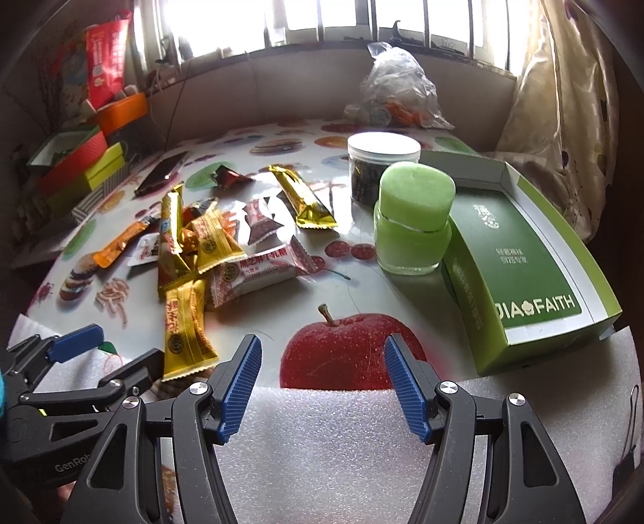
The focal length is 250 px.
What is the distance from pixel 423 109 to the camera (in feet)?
1.252

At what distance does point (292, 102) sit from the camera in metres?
0.531

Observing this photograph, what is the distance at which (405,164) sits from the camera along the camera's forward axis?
0.148m

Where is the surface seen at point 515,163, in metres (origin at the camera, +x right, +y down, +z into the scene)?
(0.487, -0.279, 0.431)

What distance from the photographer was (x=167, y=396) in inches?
4.61

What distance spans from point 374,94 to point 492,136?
41.7cm

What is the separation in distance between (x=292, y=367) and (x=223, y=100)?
69.8cm

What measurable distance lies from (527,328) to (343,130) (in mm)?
462

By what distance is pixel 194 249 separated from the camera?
0.616ft

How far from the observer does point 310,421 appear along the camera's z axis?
0.344 ft

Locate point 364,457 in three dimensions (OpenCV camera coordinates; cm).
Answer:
(2.0, 8.4, 9.0)

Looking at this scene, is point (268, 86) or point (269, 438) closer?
point (269, 438)

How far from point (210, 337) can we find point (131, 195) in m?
0.385

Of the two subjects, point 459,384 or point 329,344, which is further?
point 329,344

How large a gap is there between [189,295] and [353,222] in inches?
5.78

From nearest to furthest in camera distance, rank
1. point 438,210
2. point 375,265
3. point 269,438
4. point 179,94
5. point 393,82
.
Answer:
1. point 269,438
2. point 438,210
3. point 375,265
4. point 393,82
5. point 179,94

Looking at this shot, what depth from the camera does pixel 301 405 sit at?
4.37 inches

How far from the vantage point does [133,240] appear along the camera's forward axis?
0.232m

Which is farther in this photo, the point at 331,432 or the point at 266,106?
the point at 266,106

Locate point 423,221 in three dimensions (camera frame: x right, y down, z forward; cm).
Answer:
(5.9, -3.0, 13.2)

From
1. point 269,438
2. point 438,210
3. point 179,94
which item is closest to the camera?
point 269,438

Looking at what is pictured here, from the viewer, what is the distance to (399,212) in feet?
0.444

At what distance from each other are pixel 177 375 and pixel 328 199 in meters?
0.207
